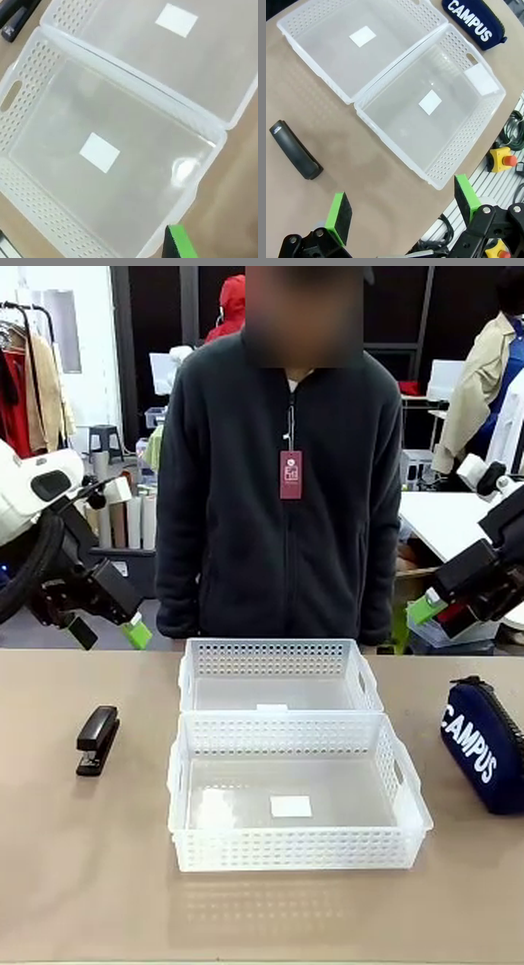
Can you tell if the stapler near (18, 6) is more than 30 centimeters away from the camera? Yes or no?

Yes

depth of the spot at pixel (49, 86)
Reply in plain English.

Looking through the camera, the spot at pixel (49, 86) is about 48.4 centimeters away.

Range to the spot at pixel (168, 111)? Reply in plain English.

The range from the camera to the spot at pixel (168, 111) is 40.2 centimeters.

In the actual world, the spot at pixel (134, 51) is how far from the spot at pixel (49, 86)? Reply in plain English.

A straight line from the spot at pixel (134, 51) to the spot at pixel (49, 86) would be 14.0 centimeters long.

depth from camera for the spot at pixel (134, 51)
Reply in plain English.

Seen from the camera, the spot at pixel (134, 51) lies at a depth of 44.4 centimeters.

